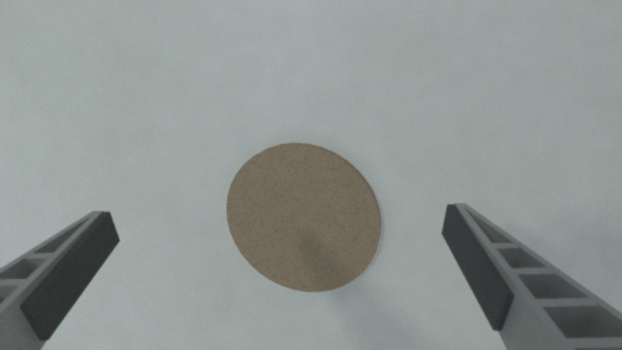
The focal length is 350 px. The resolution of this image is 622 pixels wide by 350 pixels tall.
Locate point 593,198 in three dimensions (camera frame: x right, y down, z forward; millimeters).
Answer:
(121, 10, 152)

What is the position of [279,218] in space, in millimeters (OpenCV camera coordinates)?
(-17, 23, 191)

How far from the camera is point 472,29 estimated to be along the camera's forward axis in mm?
145

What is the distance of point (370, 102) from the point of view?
164 millimetres

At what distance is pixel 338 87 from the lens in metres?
0.17

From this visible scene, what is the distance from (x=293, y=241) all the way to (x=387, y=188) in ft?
0.19

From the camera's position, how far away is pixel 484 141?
15.6 cm

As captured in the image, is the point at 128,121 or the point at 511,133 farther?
the point at 128,121

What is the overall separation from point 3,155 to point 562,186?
327 mm

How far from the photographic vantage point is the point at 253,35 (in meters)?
0.17

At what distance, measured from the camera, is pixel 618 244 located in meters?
0.15

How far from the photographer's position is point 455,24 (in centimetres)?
14.6

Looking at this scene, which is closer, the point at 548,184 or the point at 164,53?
the point at 548,184

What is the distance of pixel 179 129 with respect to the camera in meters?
0.20

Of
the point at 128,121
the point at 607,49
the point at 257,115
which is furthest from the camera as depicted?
the point at 128,121

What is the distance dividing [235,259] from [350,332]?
0.08 metres

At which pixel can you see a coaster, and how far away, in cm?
(303, 217), 18.7 cm

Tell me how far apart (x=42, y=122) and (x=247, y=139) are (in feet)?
0.46
